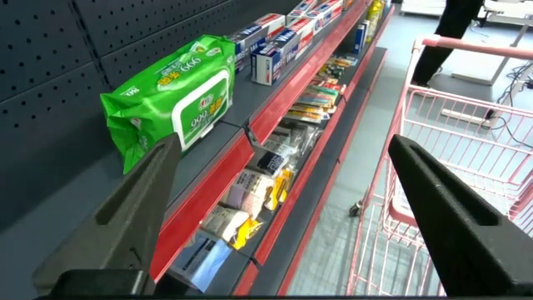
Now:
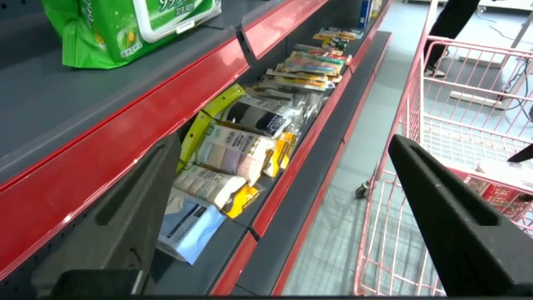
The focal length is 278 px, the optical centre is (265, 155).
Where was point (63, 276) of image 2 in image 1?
on the gripper
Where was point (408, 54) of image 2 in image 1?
[402, 69]
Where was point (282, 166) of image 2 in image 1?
[281, 200]
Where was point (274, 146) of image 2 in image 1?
[273, 183]
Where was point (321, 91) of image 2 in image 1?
[317, 123]
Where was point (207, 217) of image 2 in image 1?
[216, 249]
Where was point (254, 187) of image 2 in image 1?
[256, 220]
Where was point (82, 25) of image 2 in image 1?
[137, 147]
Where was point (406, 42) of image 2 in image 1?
[401, 57]
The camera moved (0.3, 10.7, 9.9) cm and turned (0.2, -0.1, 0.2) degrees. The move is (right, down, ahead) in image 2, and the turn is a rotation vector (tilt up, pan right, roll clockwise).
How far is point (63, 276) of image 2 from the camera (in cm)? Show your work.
In image 1: it moves with the camera, so can't triangulate
Depth: about 6.5 cm
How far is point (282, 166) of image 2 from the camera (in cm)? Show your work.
In image 1: (281, 200)
Lens distortion: small
With the camera's turn undone = (281, 200) rotated by (-0.2, 0.1, -0.2) degrees = (282, 201)
Shift in y = 201 - 166 = 35 px
Pixels from centre = 201 - 155 = 46 px
Depth = (focal length * move down - pixels from centre * move ahead) / shift = (278 * 10.7 - 46 * 9.9) / 35 = (2974.6 - 455.4) / 35 = 2519.2 / 35 = 72.0 cm
